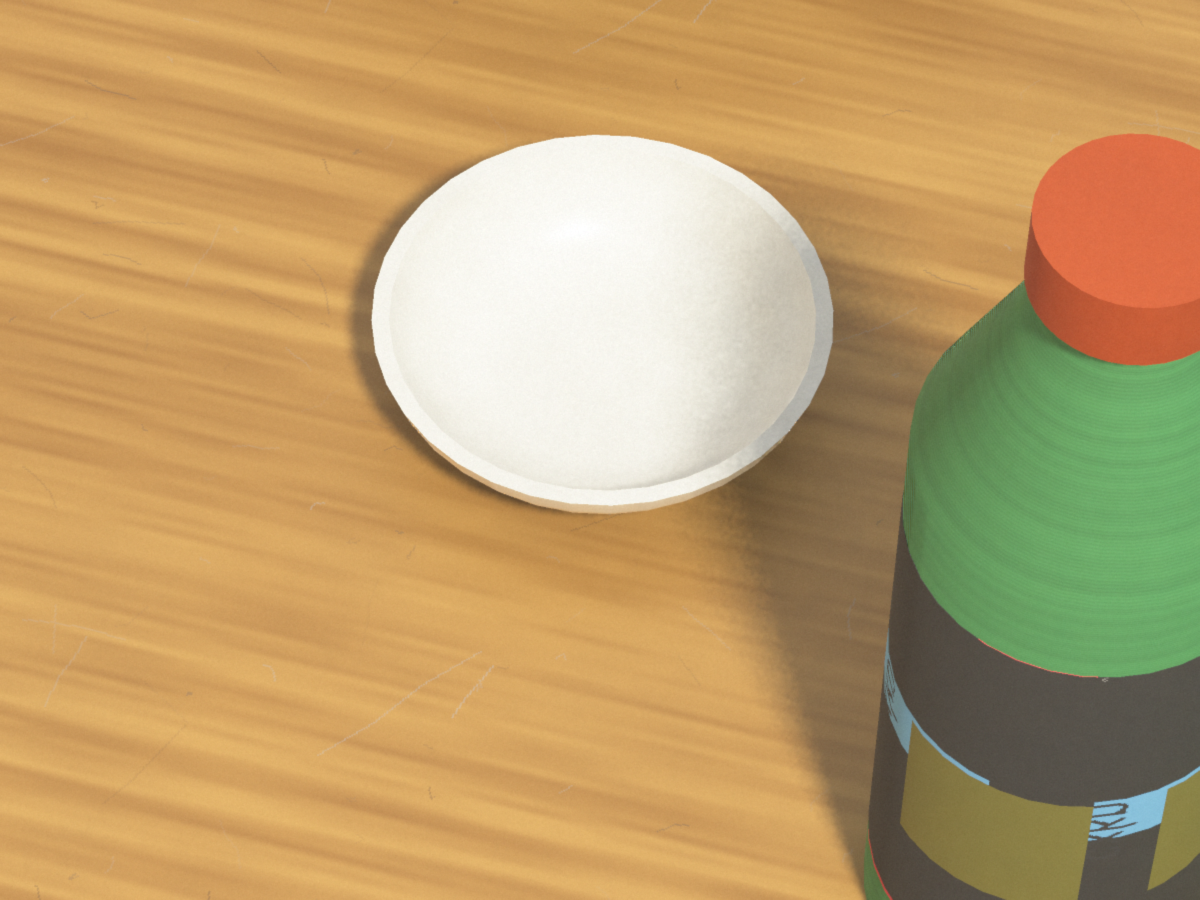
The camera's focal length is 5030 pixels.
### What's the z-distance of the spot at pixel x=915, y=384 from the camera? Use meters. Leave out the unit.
0.885

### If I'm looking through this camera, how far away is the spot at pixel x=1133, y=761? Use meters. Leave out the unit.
0.745

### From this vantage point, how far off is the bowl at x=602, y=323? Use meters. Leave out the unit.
0.886

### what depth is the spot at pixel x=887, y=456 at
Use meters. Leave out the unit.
0.876

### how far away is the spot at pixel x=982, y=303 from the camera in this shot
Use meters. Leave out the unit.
0.895

